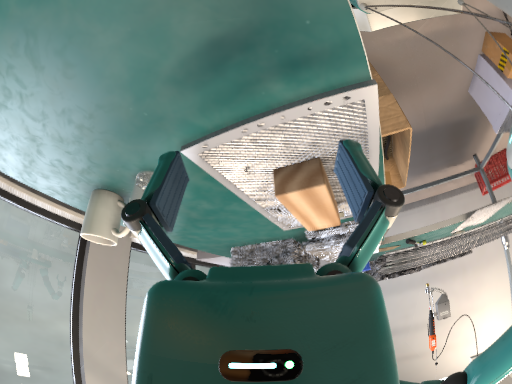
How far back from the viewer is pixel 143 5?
0.111 m

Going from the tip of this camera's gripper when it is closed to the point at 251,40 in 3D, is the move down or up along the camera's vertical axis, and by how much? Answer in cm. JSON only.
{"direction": "up", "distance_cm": 10.3}

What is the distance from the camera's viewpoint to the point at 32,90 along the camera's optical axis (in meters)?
0.145

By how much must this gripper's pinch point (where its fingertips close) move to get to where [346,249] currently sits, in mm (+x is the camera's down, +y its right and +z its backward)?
(42, 31, 59)

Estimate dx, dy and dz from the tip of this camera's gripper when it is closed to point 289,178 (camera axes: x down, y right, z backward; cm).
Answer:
(0.2, 4.3, -15.9)

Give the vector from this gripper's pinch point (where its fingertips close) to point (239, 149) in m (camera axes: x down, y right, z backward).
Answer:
(-0.033, -0.023, -0.138)

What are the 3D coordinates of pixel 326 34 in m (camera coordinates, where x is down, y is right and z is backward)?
(-0.130, 0.058, -0.144)

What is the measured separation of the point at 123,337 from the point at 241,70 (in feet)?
5.334

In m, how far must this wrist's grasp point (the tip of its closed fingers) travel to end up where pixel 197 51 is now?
0.114

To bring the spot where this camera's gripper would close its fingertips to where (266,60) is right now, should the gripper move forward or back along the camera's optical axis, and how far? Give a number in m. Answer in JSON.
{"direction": "forward", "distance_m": 0.035}

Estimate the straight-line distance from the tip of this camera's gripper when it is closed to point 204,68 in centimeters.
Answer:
11.0

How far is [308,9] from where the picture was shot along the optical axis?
125 mm

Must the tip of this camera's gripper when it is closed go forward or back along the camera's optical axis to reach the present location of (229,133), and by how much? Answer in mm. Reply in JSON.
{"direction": "forward", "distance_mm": 108}

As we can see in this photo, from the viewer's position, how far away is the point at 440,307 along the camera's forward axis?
0.804 meters

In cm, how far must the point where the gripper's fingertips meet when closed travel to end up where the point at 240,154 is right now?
15.3

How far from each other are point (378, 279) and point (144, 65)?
1.611m

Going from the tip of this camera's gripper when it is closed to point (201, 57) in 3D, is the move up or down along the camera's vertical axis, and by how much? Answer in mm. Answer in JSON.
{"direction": "up", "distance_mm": 96}

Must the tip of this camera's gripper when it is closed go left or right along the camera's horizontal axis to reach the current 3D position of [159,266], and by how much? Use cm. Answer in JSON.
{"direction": "left", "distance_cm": 4.3}

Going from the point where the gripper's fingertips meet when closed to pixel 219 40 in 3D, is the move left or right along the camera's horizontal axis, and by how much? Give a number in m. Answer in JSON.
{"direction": "left", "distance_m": 0.032}

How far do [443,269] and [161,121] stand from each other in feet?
10.338
